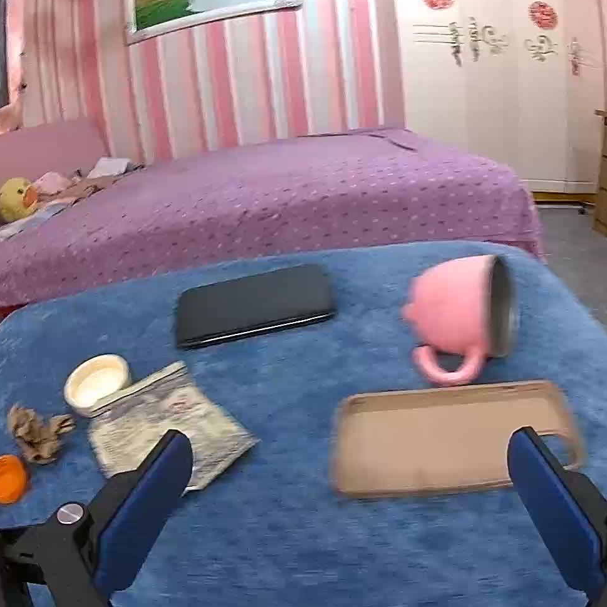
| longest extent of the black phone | 0.151 meters. |
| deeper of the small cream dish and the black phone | The black phone. |
